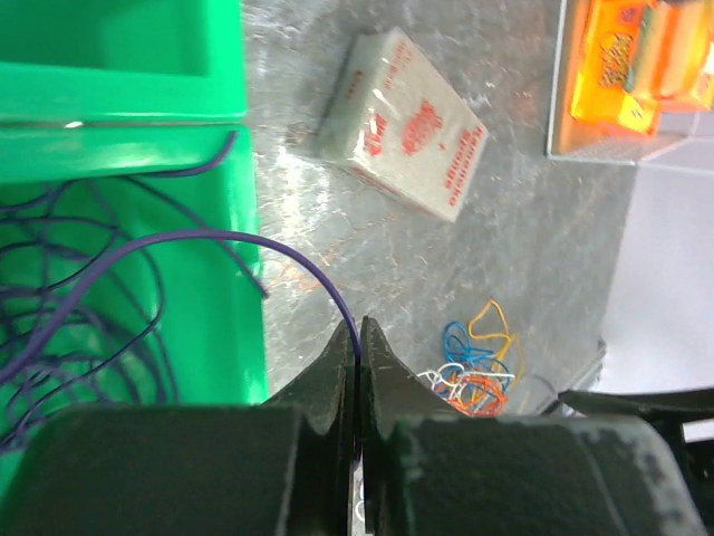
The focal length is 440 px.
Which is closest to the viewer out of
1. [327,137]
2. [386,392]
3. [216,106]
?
[386,392]

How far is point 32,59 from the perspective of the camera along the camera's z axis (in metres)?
0.139

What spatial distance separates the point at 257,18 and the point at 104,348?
15.2 cm

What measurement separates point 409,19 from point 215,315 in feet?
0.688

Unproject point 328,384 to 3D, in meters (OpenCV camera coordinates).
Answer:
(-0.007, 0.023, 0.087)

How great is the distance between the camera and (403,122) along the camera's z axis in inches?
9.08

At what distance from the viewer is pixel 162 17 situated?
11.2 centimetres

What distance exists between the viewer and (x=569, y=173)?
475 millimetres

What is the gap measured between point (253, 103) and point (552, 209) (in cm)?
37.0

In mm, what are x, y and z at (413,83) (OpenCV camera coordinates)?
(26, -97, 227)

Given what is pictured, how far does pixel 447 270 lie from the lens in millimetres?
350

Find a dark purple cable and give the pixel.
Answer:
(223, 237)

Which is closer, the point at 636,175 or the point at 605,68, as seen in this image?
the point at 605,68

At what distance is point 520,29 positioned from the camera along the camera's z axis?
0.335 meters

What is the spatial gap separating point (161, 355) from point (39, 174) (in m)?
0.101

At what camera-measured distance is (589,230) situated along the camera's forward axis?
569 mm

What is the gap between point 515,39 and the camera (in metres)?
0.334

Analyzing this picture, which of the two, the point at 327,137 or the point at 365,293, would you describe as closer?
the point at 327,137
